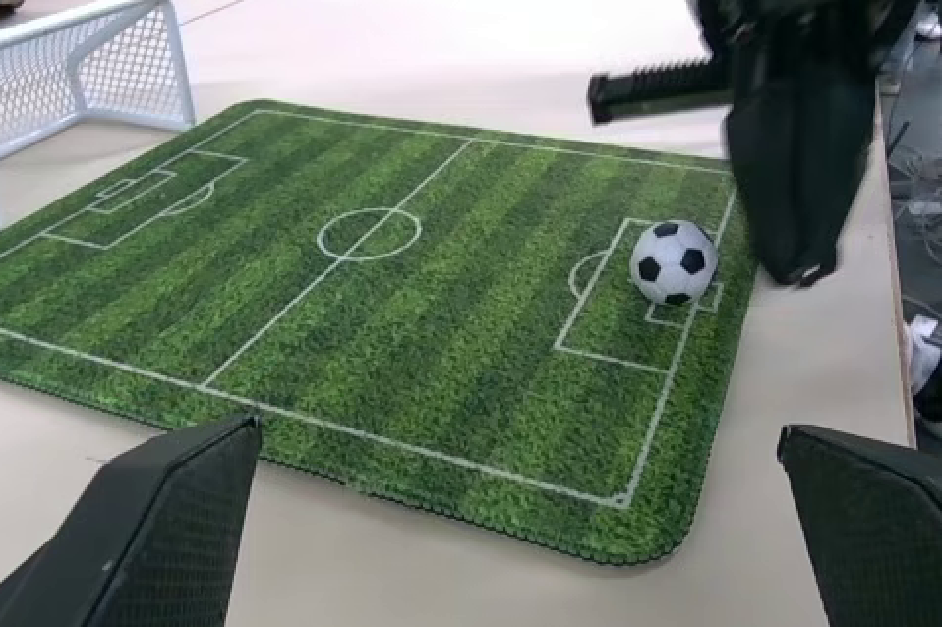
Measure the width of the soccer ball from the image. [meters] A rough figure will do. Tell me briefly.
Width-wise, the soccer ball comes in at 0.02 metres.
At what distance from the camera does the soccer ball appear (meters)? A rough figure will do. Tell me briefly.
The camera sees the soccer ball at a depth of 0.20 metres.
